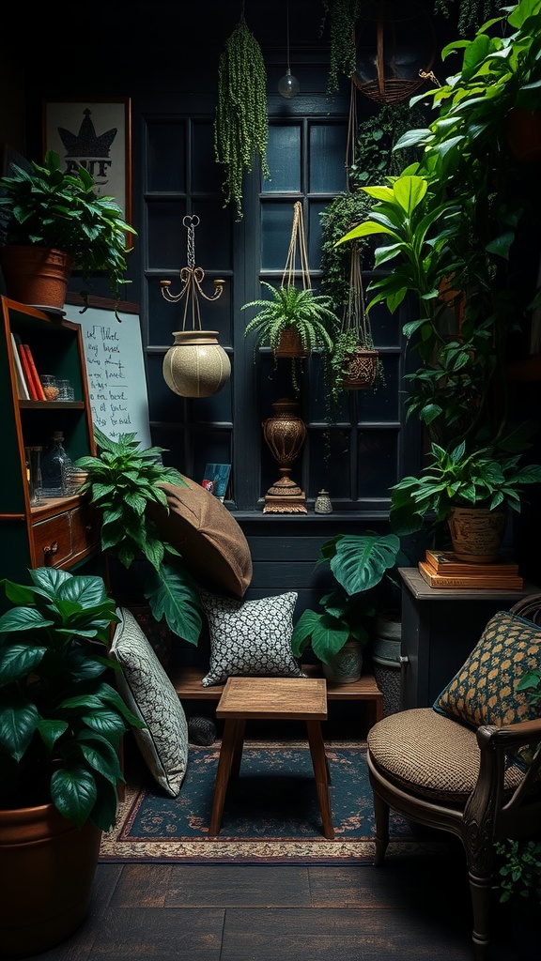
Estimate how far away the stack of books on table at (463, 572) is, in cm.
269.7
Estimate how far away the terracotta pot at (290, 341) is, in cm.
339.5
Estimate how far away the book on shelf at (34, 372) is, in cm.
261.8
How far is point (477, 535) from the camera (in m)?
2.703
